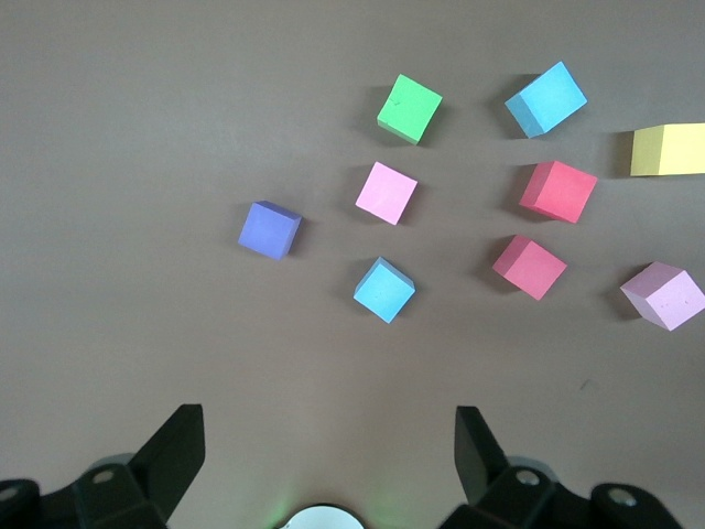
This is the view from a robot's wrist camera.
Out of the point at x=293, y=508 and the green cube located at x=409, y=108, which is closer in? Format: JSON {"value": "green cube located at x=409, y=108"}
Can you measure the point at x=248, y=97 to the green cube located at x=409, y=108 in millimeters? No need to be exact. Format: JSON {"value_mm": 229}
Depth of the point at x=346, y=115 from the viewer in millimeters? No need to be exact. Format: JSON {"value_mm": 590}
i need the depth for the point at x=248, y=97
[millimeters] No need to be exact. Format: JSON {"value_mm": 592}
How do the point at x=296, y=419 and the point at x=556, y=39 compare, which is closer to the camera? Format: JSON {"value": "point at x=556, y=39"}
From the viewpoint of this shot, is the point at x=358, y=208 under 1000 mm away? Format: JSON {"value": true}
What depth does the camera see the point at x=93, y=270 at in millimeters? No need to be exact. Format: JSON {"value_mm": 652}
